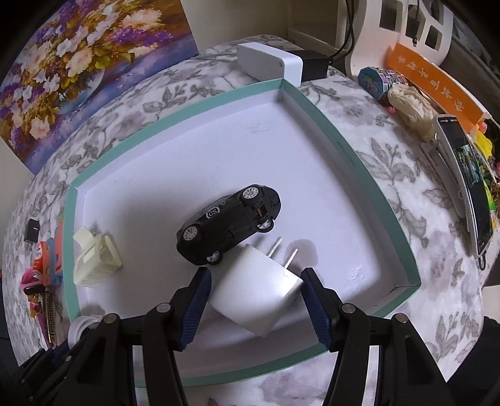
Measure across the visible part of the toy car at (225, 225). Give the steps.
True size ≈ 7.3 cm
Edge pixels: (181, 254), (277, 193)
Size in pixels = √((277 − 181)² + (254 − 193)²) = 114 px
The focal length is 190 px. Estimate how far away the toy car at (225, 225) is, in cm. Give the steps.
Depth = focal length × true size ÷ size in pixels = 190 × 7.3 ÷ 114 = 12.2 cm
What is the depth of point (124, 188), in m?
0.176
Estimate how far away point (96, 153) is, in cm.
21.6
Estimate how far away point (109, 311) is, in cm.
13.2
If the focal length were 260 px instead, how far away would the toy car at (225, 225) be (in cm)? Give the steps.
Depth = focal length × true size ÷ size in pixels = 260 × 7.3 ÷ 114 = 16.6 cm
